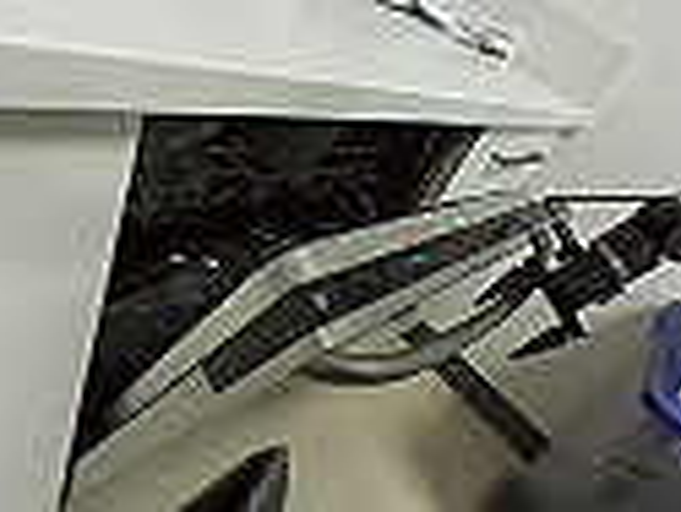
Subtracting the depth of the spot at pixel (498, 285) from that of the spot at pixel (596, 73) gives 50.0 centimetres.
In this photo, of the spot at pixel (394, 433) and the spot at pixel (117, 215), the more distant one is the spot at pixel (394, 433).
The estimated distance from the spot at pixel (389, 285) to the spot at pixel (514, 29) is 107.2 centimetres.
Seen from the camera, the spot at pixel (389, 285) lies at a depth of 39.7 centimetres.
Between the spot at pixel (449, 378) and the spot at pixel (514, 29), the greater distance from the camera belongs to the spot at pixel (449, 378).
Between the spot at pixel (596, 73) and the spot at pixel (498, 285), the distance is 78.7 centimetres.
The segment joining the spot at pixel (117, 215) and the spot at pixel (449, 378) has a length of 127.1 centimetres.
